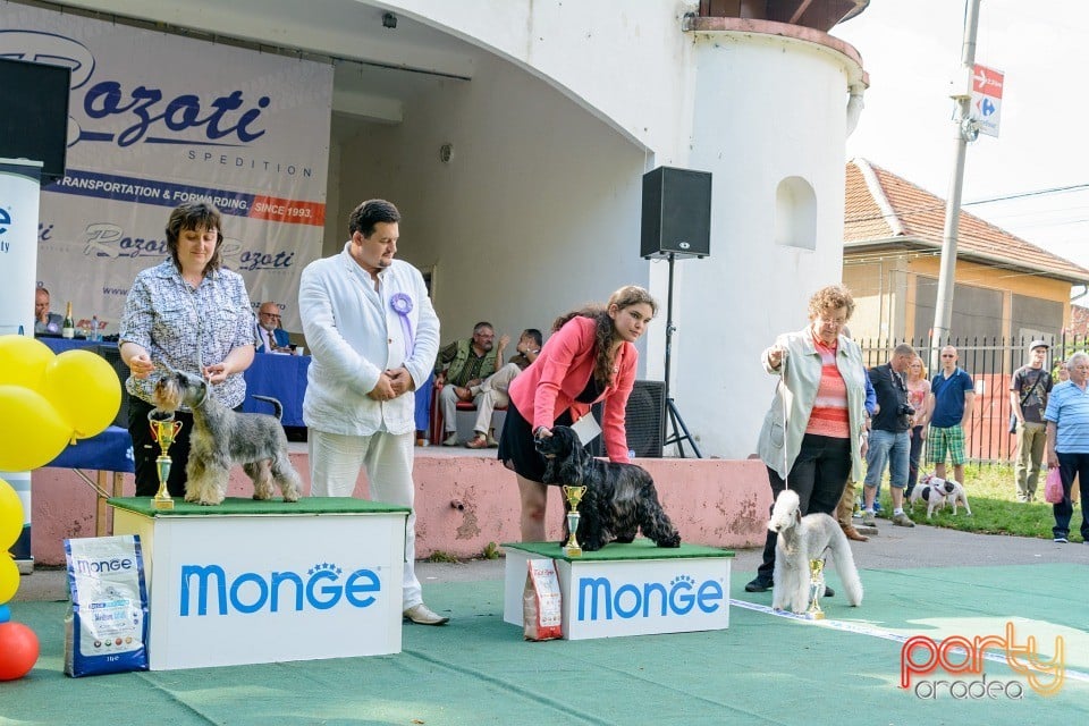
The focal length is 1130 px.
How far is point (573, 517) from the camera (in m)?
4.73
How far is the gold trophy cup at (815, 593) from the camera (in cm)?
564.8
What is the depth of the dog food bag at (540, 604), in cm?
475.8
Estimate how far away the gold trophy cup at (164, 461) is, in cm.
408.2
